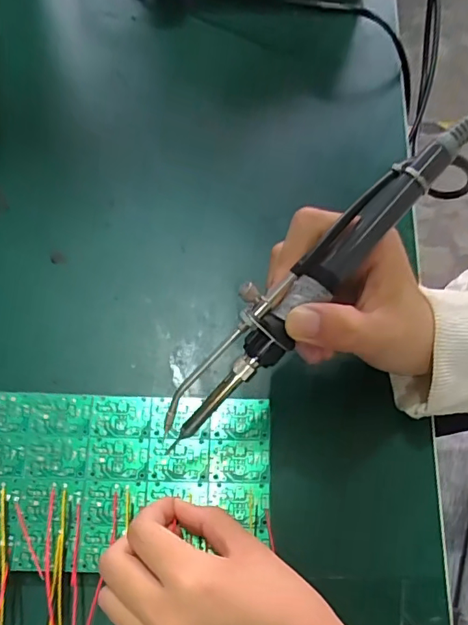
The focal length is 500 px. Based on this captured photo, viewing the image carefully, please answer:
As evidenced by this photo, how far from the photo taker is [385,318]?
0.834 ft

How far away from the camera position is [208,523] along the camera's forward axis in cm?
23.3

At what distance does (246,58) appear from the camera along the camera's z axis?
0.470 m

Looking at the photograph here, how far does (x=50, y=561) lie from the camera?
241 millimetres

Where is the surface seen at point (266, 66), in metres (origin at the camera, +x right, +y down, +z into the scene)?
(0.024, -0.164, 0.467)

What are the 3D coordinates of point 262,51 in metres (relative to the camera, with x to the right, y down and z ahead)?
(0.021, -0.174, 0.469)

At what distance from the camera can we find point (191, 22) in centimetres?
47.9

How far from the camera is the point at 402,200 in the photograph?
251 millimetres

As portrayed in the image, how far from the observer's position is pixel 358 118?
447 millimetres

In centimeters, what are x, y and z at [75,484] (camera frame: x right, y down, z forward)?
(-9.0, 10.1, 26.5)

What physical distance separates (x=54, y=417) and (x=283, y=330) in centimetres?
14.3

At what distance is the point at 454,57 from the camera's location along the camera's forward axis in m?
1.518

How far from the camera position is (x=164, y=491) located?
26.5 cm

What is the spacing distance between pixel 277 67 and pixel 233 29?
0.046 meters
